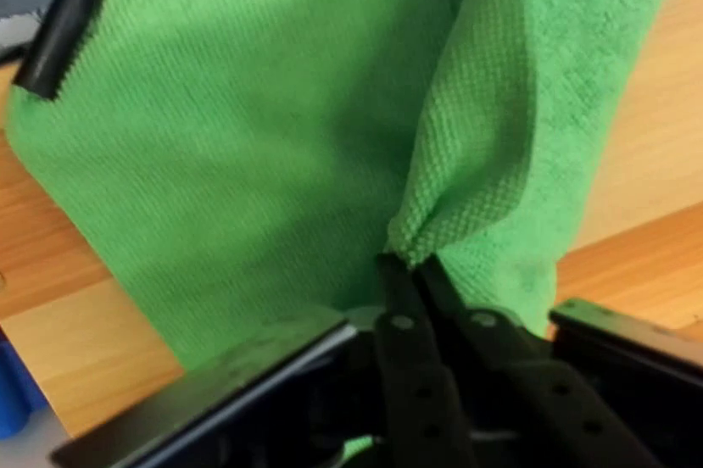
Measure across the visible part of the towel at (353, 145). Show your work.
Physical size ≈ 18.1 cm
Opposite edges: (11, 145), (602, 145)
Size in the image = 602 − 11 = 591 px
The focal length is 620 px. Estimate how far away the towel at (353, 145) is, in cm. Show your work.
Distance from the camera = focal length × physical size ÷ size in the image = 620 × 18.1 ÷ 591 = 19.0 cm
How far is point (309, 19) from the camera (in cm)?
19.4
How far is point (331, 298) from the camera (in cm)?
21.4
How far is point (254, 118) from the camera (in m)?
0.20
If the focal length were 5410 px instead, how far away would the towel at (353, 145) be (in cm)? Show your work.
Distance from the camera = focal length × physical size ÷ size in the image = 5410 × 18.1 ÷ 591 = 165.7 cm
